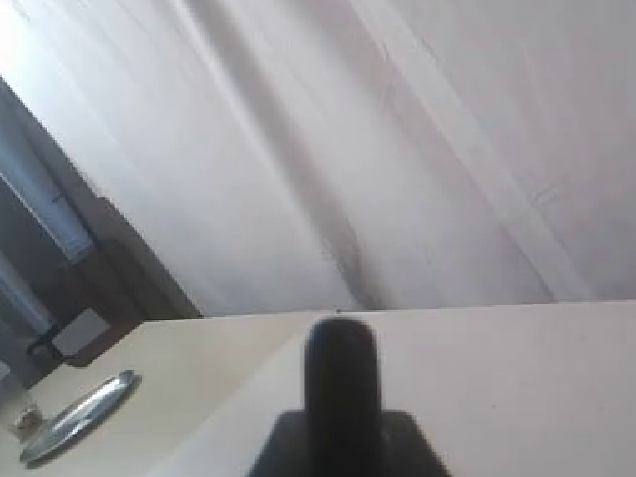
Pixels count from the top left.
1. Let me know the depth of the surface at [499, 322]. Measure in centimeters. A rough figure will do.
~85 cm
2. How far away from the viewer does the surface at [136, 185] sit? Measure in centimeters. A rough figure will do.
~168 cm
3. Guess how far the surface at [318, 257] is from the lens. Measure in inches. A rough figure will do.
~49 in
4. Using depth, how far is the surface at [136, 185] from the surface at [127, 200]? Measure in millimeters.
~115 mm
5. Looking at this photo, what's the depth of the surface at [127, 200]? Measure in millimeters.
~1783 mm
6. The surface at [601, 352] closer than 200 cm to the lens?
yes
